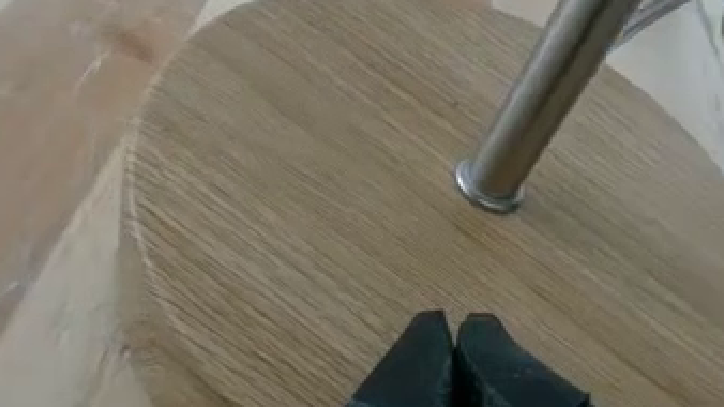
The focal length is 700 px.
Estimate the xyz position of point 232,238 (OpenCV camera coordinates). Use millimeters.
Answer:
(-23, 7, 127)

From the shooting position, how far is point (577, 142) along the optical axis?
6.15 inches

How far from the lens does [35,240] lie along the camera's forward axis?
0.13m

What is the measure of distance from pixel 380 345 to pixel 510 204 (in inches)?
1.71

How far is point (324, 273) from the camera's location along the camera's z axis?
0.415 feet

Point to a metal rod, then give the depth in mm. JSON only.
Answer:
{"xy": [587, 20], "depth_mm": 116}

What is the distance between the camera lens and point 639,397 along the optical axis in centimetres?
11.8

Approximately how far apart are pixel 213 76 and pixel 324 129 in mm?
26

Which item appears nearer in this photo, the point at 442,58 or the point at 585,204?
the point at 585,204

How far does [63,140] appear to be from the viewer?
5.91 inches

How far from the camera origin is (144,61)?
6.72 inches

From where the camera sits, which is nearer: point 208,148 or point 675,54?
point 208,148

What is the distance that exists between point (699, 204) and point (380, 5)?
0.09m

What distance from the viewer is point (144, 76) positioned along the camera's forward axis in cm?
16.8

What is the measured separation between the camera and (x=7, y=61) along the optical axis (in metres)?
0.16

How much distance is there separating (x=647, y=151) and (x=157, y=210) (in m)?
0.11

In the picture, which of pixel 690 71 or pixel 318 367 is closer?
pixel 318 367

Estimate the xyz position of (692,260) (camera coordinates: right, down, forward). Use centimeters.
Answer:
(6.9, 1.2, 14.1)
